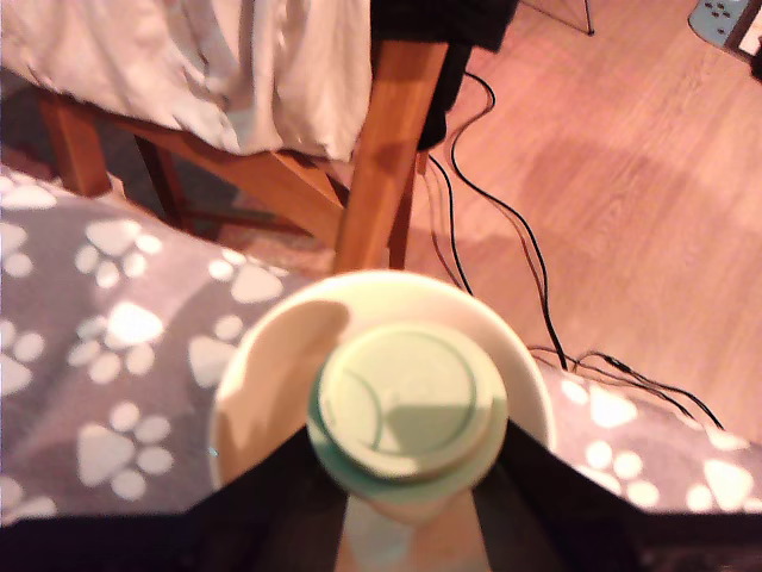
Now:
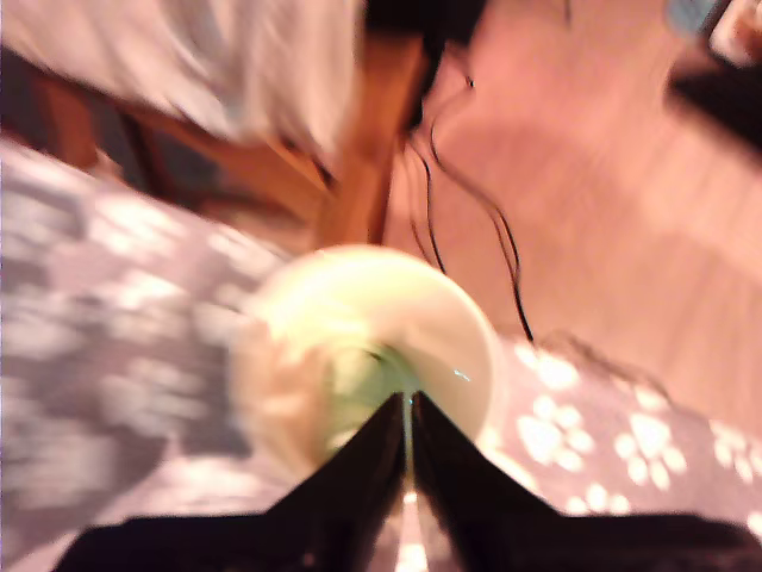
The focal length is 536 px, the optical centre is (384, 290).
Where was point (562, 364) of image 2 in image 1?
[618, 400]
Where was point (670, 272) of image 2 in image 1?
[710, 285]
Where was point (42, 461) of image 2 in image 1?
out of view
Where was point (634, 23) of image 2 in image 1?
[658, 31]
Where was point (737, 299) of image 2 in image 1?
out of view
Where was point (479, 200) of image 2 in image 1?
[504, 216]
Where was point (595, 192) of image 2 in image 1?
[626, 204]
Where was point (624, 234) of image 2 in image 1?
[658, 246]
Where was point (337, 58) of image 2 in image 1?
[350, 64]
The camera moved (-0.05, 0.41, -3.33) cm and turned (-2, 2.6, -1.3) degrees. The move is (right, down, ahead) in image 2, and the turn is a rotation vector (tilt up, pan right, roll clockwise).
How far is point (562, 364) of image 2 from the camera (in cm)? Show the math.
Match in image 1: (618, 400)
Lens distortion: small
With the camera's turn undone = (618, 400) rotated by (2, -2.6, 1.3) degrees = (586, 384)
Shift in x = 586 − 562 = 24 px
Pixels from centre = 586 − 384 = 202 px
Depth = (focal length × move right − pixels from centre × move ahead) / shift = (536 × (-0.05) − 202 × (-3.33)) / 24 = (-26.8 − (-672.66)) / 24 = 645.86 / 24 = 26.9 cm
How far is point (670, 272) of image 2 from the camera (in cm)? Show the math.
Match in image 1: (710, 285)
Lens distortion: small
With the camera's turn undone = (710, 285) rotated by (2, -2.6, 1.3) degrees = (678, 274)
Shift in x = 678 − 670 = 8 px, too small to triangulate
Estimated depth ≈ 122.3 cm
